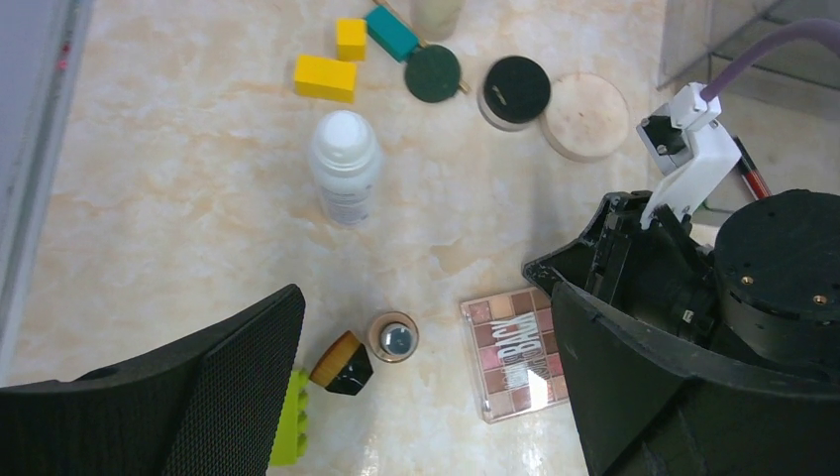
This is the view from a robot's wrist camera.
Prompt: Pulling the beige disc to centre it in the picture: is the trailing edge its right or left side?
Response: right

Prompt: If the image were flipped so that up becomes down, which side of the white bottle at column 345, row 151 would the beige disc be on, right or left?
Response: right

